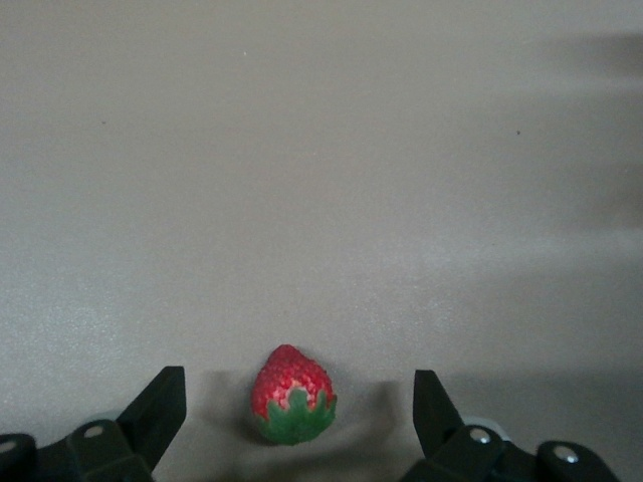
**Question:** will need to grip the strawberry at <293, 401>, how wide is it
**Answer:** 3.1 centimeters.

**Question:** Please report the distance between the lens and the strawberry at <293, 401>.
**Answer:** 13.5 centimeters.

